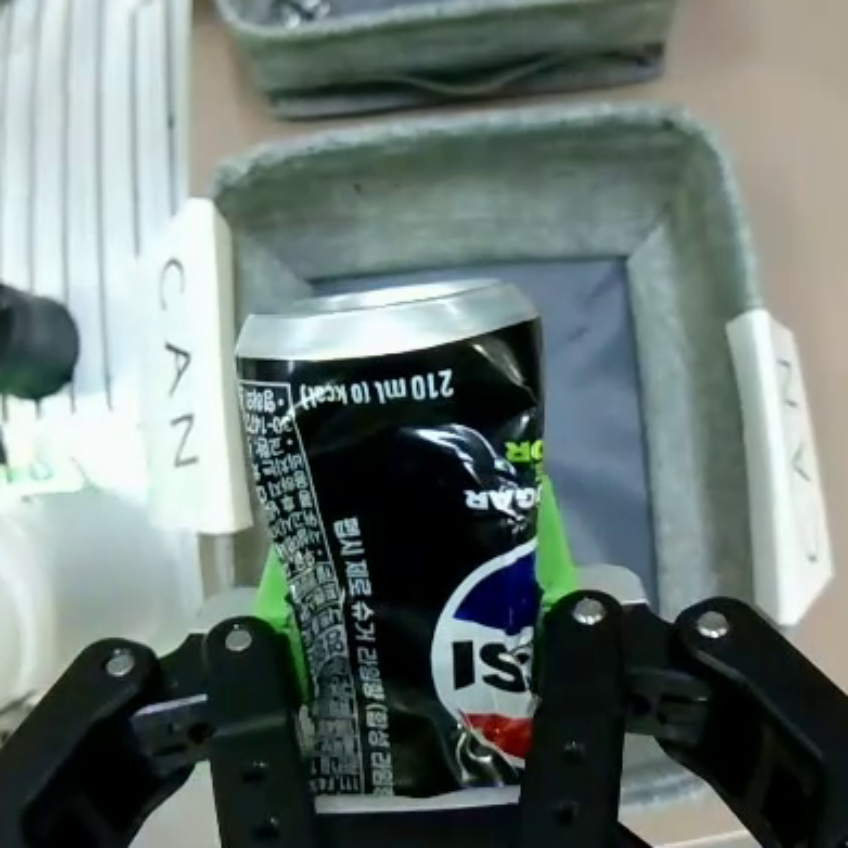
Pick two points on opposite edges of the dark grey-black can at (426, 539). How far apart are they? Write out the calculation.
True size ≈ 4.3 cm
Opposite edges: (278, 560), (555, 522)
Size in pixels = √((555 - 278)² + (560 - 522)²) = 280 px
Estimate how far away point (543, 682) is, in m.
0.095
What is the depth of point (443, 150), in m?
0.329
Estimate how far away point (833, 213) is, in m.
0.392
